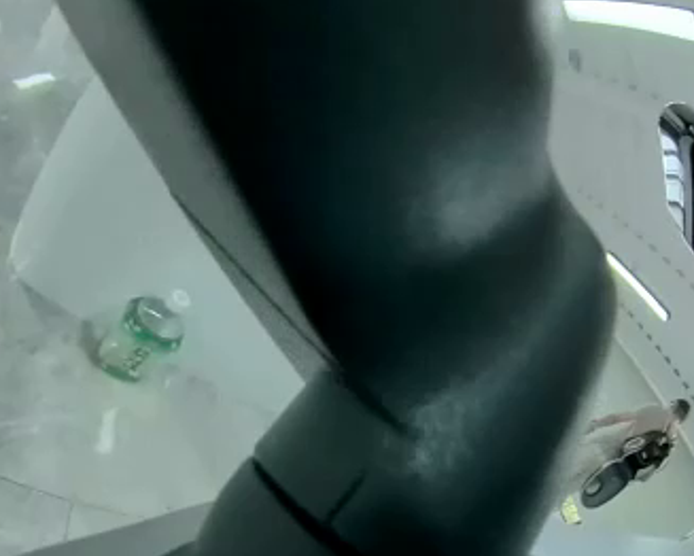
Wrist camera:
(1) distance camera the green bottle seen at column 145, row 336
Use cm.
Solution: Somewhere near 41.8 centimeters.
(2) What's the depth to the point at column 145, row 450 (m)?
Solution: 0.426 meters or so.
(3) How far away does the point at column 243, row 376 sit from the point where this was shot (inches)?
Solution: It's about 25.0 inches away.
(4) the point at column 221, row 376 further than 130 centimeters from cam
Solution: No.
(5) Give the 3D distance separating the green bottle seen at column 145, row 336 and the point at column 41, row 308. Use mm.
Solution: Approximately 211 millimeters.
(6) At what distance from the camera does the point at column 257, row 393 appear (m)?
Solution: Roughly 0.683 meters from the viewpoint.
